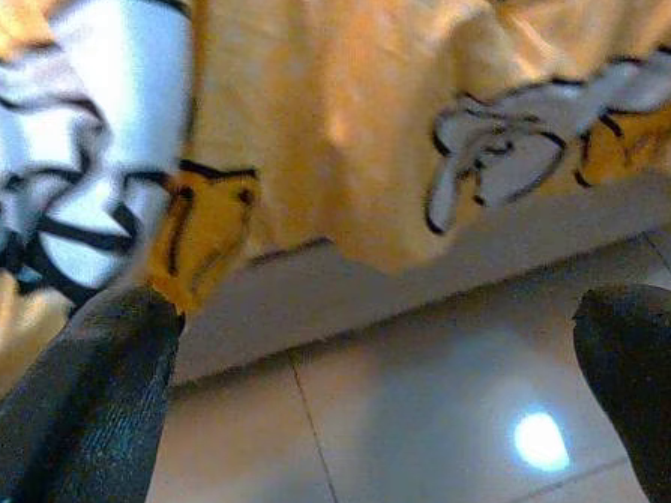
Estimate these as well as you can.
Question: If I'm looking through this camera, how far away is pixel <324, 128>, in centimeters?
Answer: about 38.3 cm

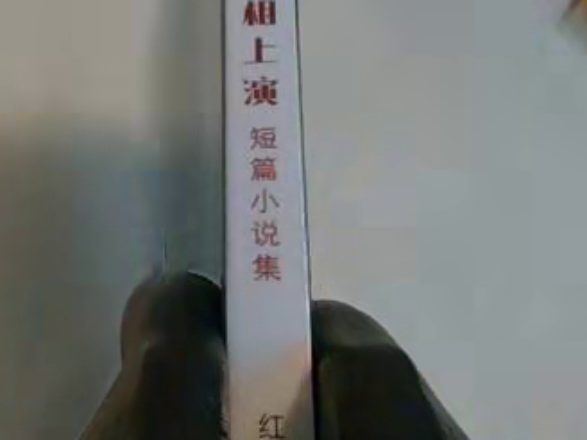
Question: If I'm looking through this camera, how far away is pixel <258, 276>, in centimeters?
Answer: about 8.1 cm

